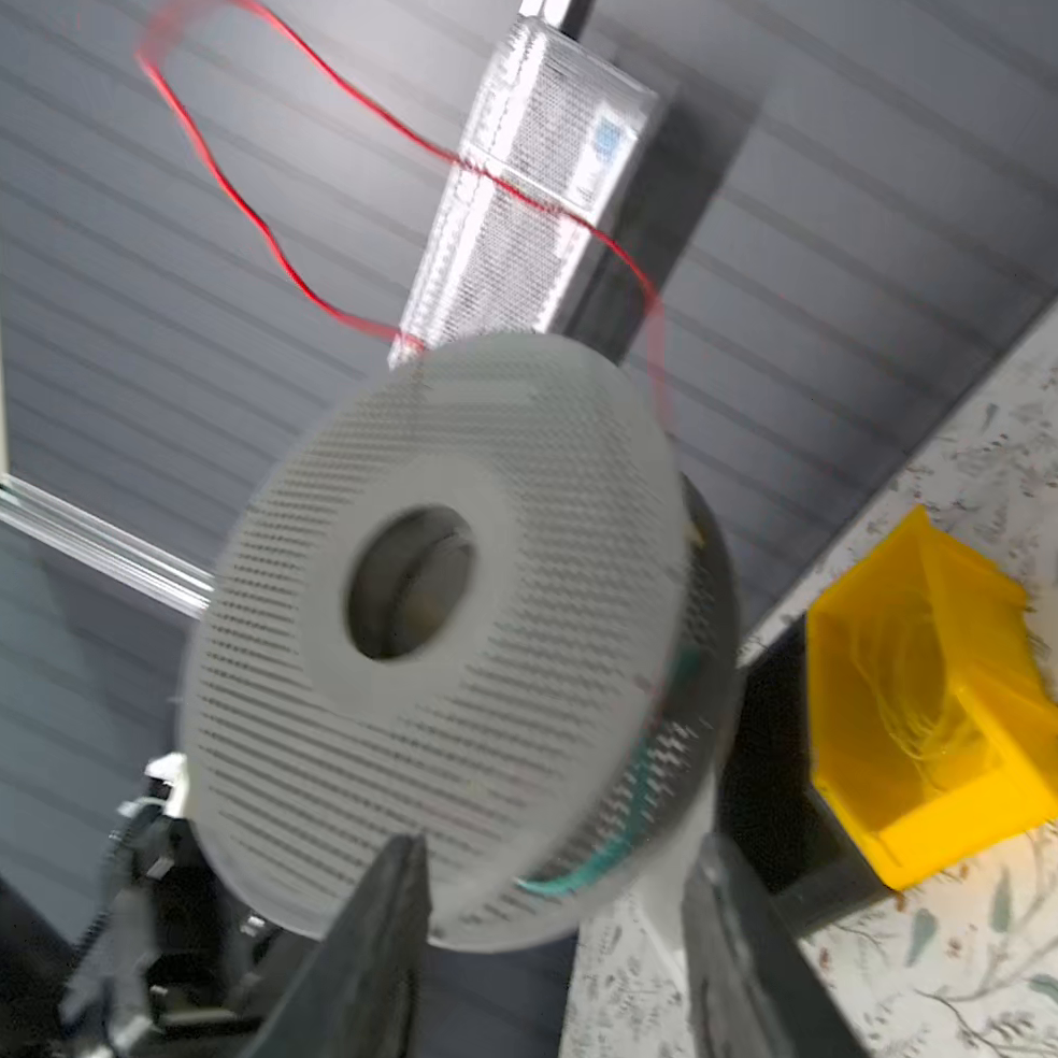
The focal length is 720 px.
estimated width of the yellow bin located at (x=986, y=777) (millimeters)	139
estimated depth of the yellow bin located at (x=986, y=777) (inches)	14.7
